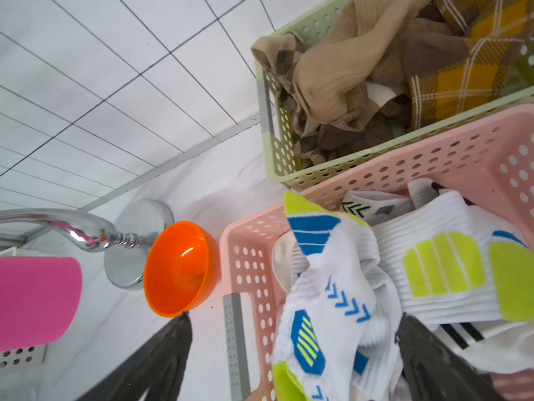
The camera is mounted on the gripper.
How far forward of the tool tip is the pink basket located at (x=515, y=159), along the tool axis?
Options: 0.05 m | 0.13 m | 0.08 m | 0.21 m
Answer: 0.13 m
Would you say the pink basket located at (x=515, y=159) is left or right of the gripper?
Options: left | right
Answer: right
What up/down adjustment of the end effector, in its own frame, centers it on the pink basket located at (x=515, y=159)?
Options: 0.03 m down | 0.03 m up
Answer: 0.03 m up
